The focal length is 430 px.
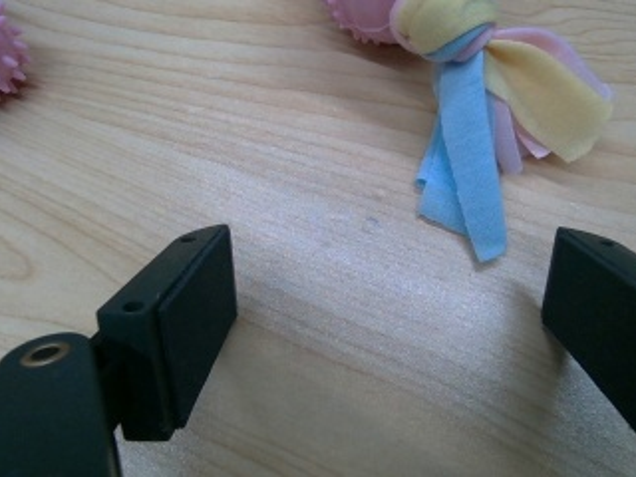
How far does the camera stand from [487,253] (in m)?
0.102

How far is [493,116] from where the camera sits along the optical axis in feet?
0.342

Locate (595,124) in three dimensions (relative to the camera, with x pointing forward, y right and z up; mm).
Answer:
(105, 71, 29)

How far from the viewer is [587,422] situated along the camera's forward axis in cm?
8.6

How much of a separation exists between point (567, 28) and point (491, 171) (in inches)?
3.30

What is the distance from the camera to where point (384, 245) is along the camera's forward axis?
0.356 feet

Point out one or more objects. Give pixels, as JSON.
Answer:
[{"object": "knotted rope toy", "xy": [489, 90]}]

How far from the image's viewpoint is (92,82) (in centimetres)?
14.3

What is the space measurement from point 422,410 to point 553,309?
0.035 metres

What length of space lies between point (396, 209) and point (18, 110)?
0.119 m

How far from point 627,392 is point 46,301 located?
122mm

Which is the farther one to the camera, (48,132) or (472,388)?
(48,132)

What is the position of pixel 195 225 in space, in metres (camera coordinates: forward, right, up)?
(0.115, -0.031, 0.003)

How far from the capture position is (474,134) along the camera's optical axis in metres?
0.101

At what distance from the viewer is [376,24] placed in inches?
4.74

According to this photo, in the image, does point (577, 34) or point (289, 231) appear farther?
point (577, 34)

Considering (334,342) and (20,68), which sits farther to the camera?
(20,68)

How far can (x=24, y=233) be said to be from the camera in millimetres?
118
